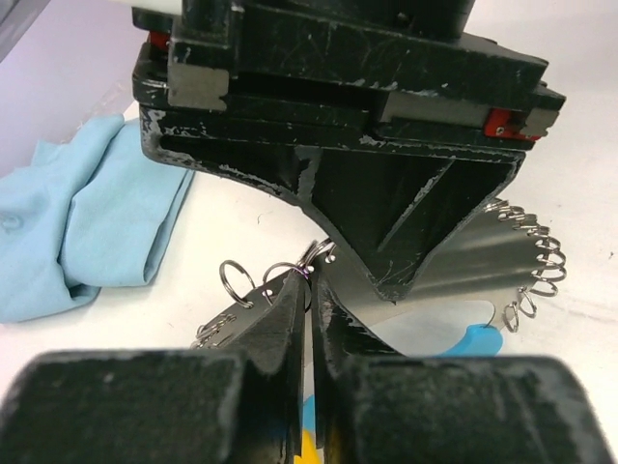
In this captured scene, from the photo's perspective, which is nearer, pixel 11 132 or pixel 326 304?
pixel 326 304

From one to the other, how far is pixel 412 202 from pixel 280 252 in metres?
0.21

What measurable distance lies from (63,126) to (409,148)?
25.22 inches

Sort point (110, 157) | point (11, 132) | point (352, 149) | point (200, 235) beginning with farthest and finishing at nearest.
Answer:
point (11, 132), point (110, 157), point (200, 235), point (352, 149)

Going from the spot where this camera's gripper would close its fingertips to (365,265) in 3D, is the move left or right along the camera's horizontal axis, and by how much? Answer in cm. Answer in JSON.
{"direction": "right", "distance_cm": 2.1}

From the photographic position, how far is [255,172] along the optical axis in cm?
9.0

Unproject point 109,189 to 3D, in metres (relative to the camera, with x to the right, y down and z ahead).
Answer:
(-0.220, -0.044, 0.401)

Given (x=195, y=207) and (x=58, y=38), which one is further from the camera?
(x=58, y=38)

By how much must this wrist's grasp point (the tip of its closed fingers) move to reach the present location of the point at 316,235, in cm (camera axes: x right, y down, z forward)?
(0.3, -1.6, 16.7)

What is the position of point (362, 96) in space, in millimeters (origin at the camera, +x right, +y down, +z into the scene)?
(11, -30, 84)

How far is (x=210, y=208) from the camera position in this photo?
391 millimetres

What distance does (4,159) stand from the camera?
519 mm

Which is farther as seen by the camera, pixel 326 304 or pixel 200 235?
pixel 200 235

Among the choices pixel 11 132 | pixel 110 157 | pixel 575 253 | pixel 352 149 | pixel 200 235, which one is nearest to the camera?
pixel 352 149

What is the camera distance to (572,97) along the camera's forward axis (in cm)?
28.7

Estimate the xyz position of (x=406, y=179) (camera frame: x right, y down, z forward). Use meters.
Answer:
(0.028, -0.016, 0.115)

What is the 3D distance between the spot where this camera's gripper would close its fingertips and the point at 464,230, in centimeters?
7.0

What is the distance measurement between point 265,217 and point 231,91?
28.2cm

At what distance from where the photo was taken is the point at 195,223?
388mm

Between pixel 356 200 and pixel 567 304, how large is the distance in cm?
17.5

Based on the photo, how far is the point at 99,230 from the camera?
0.38m

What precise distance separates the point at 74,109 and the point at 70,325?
1.184 feet

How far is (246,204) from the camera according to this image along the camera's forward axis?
371mm

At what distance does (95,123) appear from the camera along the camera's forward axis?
0.48 metres

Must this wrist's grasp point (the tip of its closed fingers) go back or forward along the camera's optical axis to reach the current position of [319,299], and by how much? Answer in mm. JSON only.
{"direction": "back", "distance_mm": 37}

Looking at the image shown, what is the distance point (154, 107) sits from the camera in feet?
0.23

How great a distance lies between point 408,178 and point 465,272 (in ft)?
0.24
